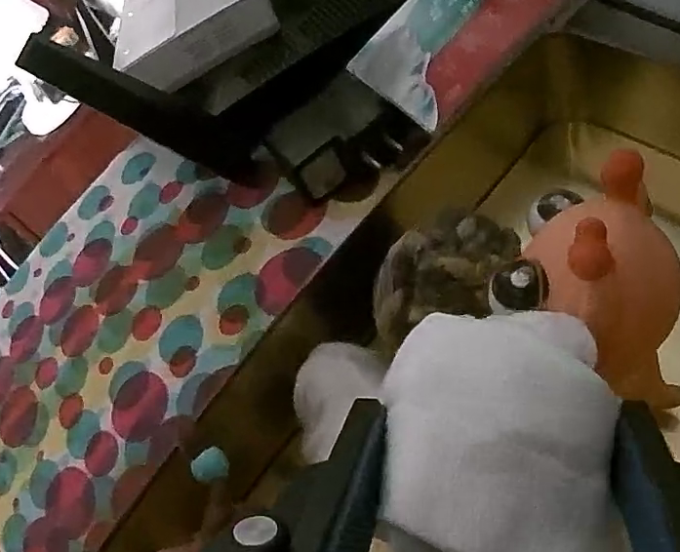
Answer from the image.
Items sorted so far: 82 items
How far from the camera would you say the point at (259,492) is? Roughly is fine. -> Its depth is about 21 centimeters.
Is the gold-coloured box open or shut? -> Open
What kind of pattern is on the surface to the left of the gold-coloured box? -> Colourful overlapping dots
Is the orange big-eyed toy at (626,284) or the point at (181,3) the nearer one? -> The orange big-eyed toy at (626,284) is nearer the lens.
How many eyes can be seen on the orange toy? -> Two eyes can be seen on the orange toy.
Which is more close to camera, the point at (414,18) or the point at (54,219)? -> The point at (414,18), I think.
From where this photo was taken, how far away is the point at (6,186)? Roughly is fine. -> 83 centimeters.
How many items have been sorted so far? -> So far, 82 items have been sorted.
